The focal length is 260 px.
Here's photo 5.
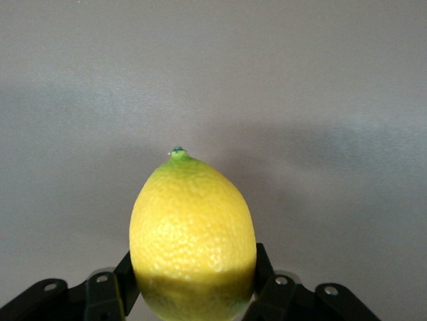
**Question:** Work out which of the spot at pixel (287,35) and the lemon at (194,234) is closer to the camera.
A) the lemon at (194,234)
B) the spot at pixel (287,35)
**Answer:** A

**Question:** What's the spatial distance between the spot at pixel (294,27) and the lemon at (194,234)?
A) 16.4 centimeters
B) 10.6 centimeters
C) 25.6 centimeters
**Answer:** A

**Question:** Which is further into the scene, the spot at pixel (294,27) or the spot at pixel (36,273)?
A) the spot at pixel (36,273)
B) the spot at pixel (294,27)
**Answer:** A

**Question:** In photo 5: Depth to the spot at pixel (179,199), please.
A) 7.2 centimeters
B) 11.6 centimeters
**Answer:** B

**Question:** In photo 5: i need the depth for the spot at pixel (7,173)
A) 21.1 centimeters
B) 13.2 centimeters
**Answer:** A

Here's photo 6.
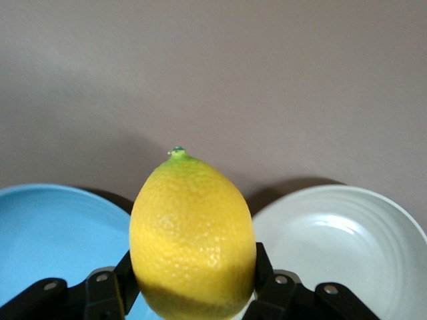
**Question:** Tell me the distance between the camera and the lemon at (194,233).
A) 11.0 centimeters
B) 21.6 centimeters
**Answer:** A

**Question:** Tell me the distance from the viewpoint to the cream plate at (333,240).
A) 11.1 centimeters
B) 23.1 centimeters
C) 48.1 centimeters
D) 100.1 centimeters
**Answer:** B

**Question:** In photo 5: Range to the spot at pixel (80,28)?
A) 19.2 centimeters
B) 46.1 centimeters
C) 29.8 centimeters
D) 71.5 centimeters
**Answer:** A

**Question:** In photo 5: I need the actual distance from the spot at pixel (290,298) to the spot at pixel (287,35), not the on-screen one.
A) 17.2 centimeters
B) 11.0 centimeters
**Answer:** A

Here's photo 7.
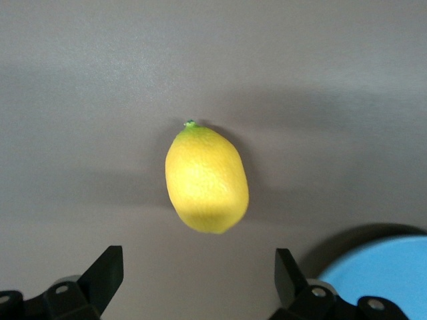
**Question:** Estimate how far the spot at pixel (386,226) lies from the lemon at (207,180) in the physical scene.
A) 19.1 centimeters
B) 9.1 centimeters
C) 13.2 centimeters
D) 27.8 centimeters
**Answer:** A

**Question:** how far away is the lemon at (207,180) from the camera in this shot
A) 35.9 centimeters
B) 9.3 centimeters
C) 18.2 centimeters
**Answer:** C

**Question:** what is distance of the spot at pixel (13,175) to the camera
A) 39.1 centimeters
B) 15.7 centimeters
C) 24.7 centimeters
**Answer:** C

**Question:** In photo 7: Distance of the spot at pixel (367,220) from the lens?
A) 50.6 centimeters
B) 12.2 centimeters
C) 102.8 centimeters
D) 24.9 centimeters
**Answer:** D

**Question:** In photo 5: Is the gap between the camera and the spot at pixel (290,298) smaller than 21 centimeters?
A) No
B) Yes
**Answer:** B

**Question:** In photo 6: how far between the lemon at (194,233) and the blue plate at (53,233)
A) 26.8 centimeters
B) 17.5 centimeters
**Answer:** B

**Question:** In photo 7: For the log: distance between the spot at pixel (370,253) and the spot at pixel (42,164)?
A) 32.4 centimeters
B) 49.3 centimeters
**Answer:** A

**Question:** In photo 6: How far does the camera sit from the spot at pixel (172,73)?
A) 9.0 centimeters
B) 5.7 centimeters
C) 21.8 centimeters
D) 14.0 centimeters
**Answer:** C

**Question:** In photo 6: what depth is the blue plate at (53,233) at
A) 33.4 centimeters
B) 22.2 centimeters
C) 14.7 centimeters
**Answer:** B

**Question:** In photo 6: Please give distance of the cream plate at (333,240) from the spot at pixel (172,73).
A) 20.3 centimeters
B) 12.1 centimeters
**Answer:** A

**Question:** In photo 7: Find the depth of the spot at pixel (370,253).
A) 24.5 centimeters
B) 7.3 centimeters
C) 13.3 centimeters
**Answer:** A

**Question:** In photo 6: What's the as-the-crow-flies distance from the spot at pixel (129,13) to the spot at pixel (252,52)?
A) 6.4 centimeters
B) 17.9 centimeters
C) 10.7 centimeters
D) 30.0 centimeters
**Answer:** C

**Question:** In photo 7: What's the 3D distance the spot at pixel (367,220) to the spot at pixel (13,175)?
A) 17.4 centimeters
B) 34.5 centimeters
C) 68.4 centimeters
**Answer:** B

